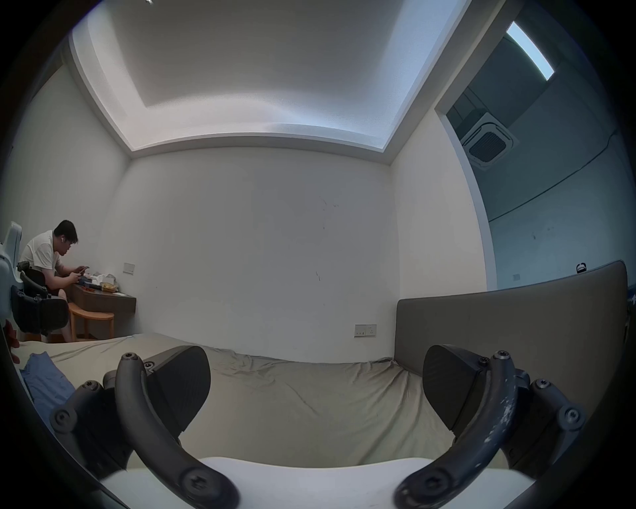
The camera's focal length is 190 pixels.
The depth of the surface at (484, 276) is 65.3 centimeters.
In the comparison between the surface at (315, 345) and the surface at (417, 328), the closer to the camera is the surface at (417, 328).
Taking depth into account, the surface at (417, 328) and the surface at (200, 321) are 153.6 centimeters apart.
